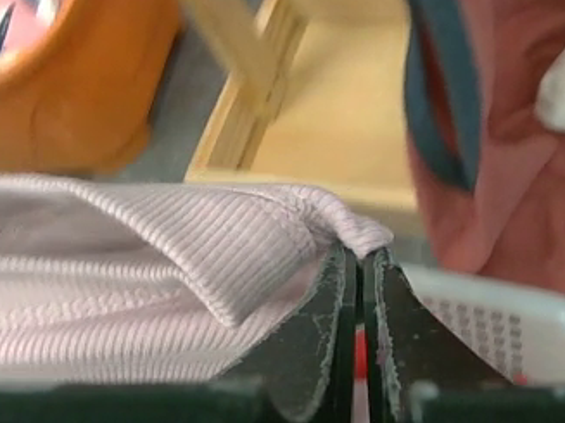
- From this vantage point, how far off is pixel [379, 85]?
- approximately 608 mm
- I'd like the distance from the camera to pixel [356, 95].
- approximately 612 mm
- Pixel [403, 365] is how far from the camera?
- approximately 83 mm
- Pixel [197, 54] — depth?
- approximately 722 mm
